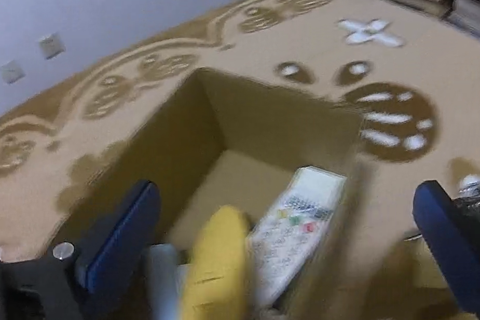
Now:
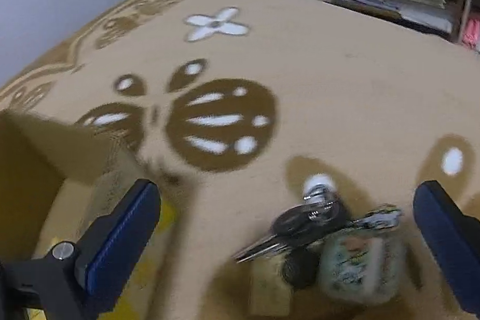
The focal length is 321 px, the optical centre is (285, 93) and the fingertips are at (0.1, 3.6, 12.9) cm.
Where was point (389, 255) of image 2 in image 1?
out of view
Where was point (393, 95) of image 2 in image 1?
out of view
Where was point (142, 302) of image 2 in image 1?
[316, 273]
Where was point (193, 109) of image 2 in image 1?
[363, 105]
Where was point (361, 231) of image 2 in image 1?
out of view
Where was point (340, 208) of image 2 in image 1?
out of view
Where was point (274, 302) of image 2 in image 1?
[436, 276]
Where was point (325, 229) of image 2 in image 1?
out of view
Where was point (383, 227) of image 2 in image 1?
out of view
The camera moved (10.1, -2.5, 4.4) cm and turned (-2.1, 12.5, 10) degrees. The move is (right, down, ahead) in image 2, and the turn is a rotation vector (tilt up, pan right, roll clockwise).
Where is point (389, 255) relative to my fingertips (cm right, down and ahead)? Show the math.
In image 1: out of view, so can't triangulate
Estimated depth ≈ 18.2 cm
Right of the camera ≈ 6.8 cm
Down from the camera ≈ 10.6 cm
Offset = (right, down, depth) - fingertips = (6.8, 10.6, 18.2) - (0.1, 3.6, 12.9) = (6.7, 7.0, 5.3) cm
Between the fingers? no
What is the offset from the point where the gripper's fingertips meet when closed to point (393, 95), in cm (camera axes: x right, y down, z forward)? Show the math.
In image 1: out of view, so can't triangulate
Estimated depth ≈ 30.8 cm
Right of the camera ≈ 10.7 cm
Down from the camera ≈ 0.3 cm
Offset = (right, down, depth) - fingertips = (10.7, 0.3, 30.8) - (0.1, 3.6, 12.9) = (10.6, -3.3, 17.9) cm
Between the fingers? no
